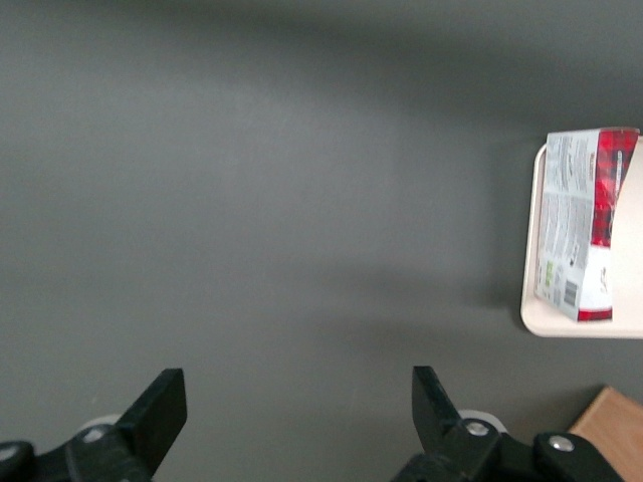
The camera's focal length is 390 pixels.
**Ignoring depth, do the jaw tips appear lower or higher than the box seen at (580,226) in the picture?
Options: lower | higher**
lower

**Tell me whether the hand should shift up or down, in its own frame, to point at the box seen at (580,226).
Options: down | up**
up

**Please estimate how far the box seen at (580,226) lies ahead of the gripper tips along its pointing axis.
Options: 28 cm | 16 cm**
28 cm

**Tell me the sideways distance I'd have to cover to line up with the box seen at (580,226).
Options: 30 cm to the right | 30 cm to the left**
30 cm to the right

